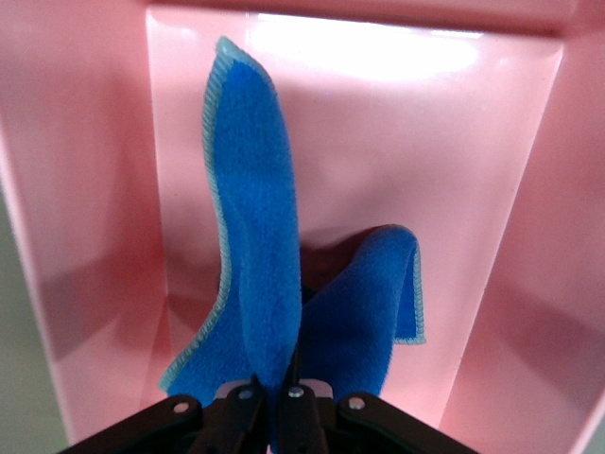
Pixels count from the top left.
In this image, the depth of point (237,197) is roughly 5.3 inches.
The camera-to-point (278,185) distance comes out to 5.2 inches.
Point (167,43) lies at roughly 7.7 inches from the camera.
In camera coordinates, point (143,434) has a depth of 3.8 inches.
